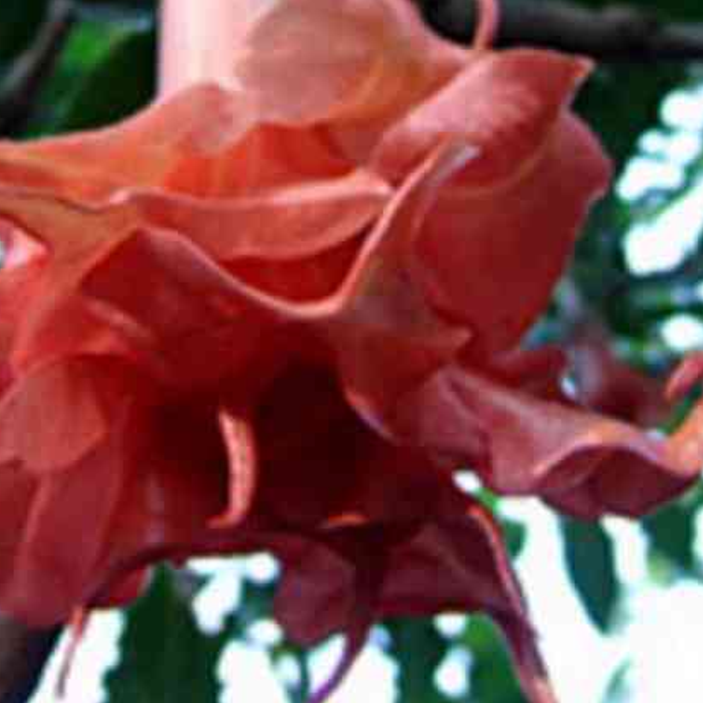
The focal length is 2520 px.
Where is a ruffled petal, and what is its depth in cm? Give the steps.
Pixel: (252, 317)
Edge pixels: (94, 310), (460, 327)
Apparent size = √((460 - 94)² + (327 - 310)²) = 366 px
Physical size ≈ 8.1 cm
Distance from the camera = focal length · physical size / apparent size = 2520 · 8.1 / 366 = 55.8 cm
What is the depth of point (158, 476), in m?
0.576
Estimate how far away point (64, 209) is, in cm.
55.0
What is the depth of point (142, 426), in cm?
57.6
